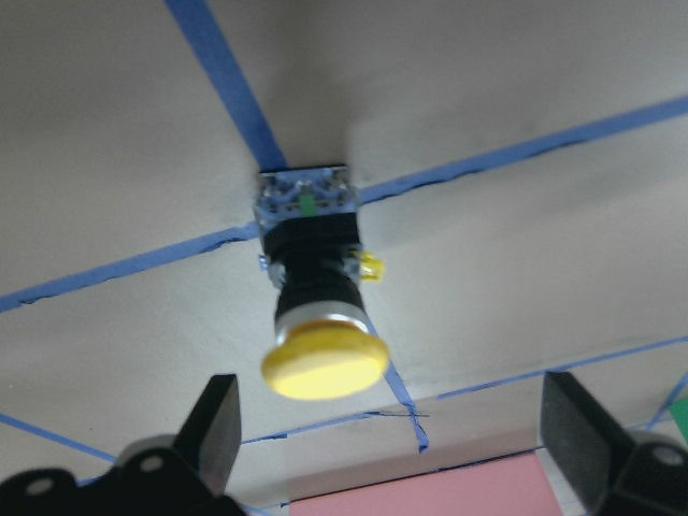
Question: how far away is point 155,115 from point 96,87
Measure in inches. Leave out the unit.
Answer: 0.7

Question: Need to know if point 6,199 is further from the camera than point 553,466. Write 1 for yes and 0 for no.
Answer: 0

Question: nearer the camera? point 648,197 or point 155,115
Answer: point 155,115

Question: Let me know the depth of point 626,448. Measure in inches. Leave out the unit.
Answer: 4.1

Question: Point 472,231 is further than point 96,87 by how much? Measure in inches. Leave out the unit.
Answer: 3.2

